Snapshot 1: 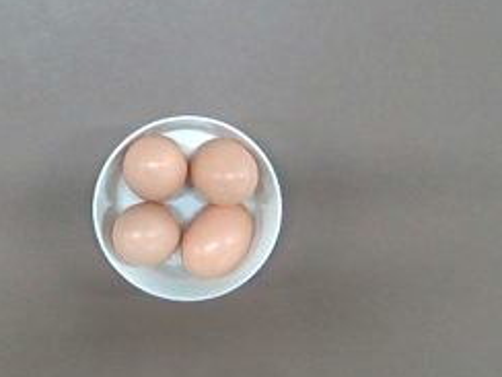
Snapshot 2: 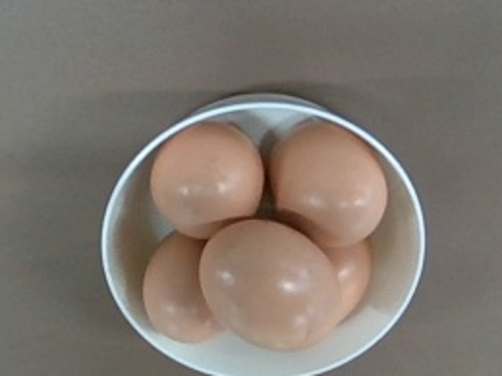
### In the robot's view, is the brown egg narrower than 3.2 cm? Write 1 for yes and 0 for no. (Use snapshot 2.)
0

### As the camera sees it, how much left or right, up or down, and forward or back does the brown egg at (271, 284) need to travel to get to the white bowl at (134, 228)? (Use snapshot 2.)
Left: 5.3 cm, up: 1.8 cm, forward: 4.0 cm

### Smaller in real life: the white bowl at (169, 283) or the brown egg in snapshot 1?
The brown egg

